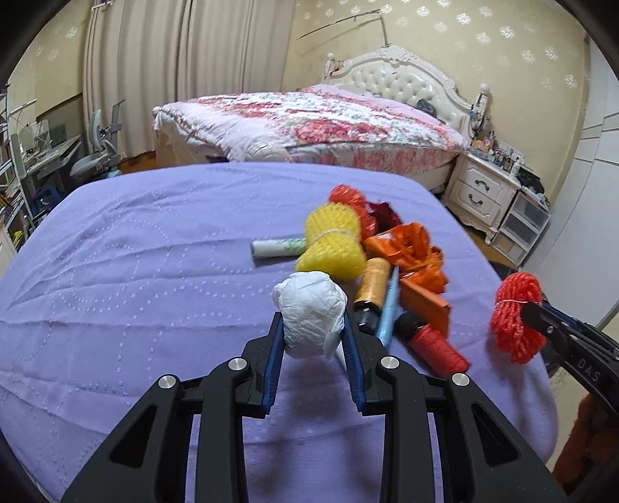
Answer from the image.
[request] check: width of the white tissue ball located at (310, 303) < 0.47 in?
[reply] no
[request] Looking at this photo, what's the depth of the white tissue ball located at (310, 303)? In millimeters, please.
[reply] It's 106 mm away.
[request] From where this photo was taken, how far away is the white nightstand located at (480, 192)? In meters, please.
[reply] I'd say 1.373 m.
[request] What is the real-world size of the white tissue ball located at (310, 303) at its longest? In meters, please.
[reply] Around 0.041 m, longest side.
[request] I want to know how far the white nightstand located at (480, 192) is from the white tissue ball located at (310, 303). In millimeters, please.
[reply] Just about 1836 mm.
